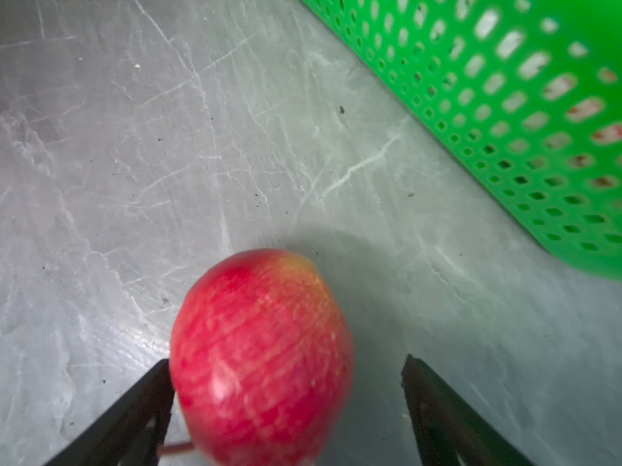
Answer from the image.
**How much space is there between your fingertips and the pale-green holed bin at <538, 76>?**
10.8 centimetres

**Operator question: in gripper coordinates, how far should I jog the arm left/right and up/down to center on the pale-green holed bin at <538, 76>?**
6.1 centimetres to the right and 8.8 centimetres up

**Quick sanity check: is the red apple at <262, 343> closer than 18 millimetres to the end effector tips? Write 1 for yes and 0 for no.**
0

